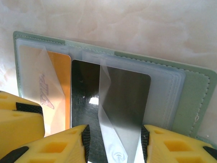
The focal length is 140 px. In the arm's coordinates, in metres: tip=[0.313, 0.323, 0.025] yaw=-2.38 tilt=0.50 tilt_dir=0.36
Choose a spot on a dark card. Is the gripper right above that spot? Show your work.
Dark card: pixel (122, 98)
Spot straight below the gripper: (120, 125)
Offset right in the picture ~ 0.002 m
Offset up in the picture ~ 0.021 m
Picture right, in the arm's axes = (cos(yaw), sin(yaw)) = (cos(-2.38), sin(-2.38)) = (-0.724, -0.690)
Picture up, in the arm's axes = (-sin(yaw), cos(yaw)) = (0.690, -0.724)
Move = offset right * picture right + offset up * picture up = 0.002 * (-0.724, -0.690) + 0.021 * (0.690, -0.724) = (0.013, -0.017) m
Goal = tip + move = (0.313, 0.323) + (0.013, -0.017) = (0.326, 0.306) m
Distance to move = sqrt(0.013**2 + (-0.017)**2) = 0.021 m
Lined up (within 0.02 m)? 0.021 >= 0.02, so no
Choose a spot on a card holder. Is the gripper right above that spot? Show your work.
Card holder: pixel (195, 98)
Spot straight below the gripper: (120, 125)
Offset right in the picture ~ 0.043 m
Offset up in the picture ~ 0.028 m
Picture right, in the arm's axes = (cos(yaw), sin(yaw)) = (cos(-2.38), sin(-2.38)) = (-0.724, -0.690)
Picture up, in the arm's axes = (-sin(yaw), cos(yaw)) = (0.690, -0.724)
Move = offset right * picture right + offset up * picture up = 0.043 * (-0.724, -0.690) + 0.028 * (0.690, -0.724) = (-0.012, -0.050) m
Goal = tip + move = (0.313, 0.323) + (-0.012, -0.050) = (0.301, 0.273) m
Distance to move = sqrt((-0.012)**2 + (-0.050)**2) = 0.051 m
Lined up (within 0.02 m)? 0.051 >= 0.02, so no
